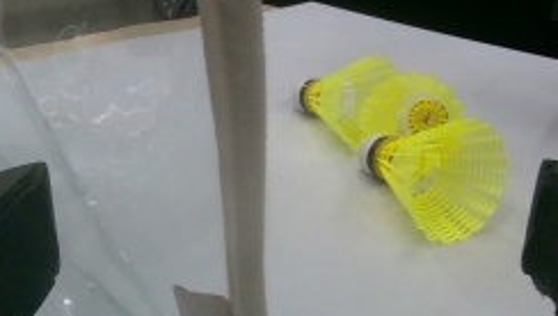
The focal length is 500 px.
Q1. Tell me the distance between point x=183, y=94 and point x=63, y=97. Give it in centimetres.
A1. Roughly 9.6 cm.

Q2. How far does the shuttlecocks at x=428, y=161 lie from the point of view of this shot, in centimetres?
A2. Roughly 30.0 cm.

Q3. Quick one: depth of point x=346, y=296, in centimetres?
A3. Roughly 22.9 cm.

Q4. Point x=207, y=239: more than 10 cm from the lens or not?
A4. Yes.

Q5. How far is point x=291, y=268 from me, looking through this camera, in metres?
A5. Roughly 0.240 m.

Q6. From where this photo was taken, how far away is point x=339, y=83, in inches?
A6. Roughly 13.2 in.

